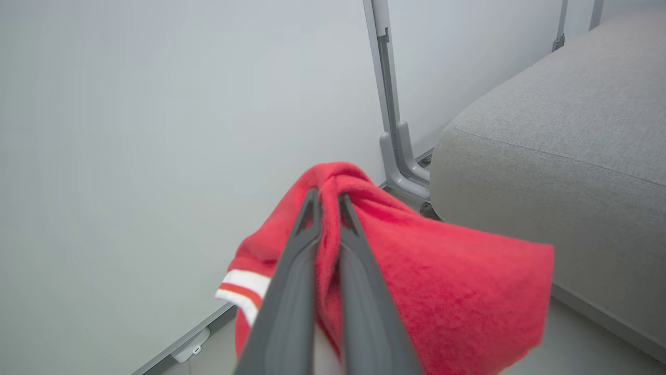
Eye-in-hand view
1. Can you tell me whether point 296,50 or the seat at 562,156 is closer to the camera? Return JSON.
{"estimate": "seat at 562,156"}
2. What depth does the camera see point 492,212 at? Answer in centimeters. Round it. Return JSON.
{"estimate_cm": 45}
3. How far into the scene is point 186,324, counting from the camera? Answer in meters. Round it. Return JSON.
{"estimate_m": 0.57}
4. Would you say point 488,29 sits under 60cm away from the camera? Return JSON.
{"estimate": false}
